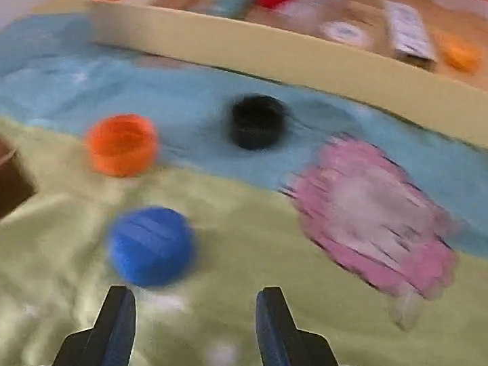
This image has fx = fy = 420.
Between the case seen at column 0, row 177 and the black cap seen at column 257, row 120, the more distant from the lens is the black cap.
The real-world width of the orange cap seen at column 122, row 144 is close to 1.3 in.
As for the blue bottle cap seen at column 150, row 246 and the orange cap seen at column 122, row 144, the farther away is the orange cap.
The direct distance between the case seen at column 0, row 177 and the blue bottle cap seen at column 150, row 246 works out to 2.2 in.
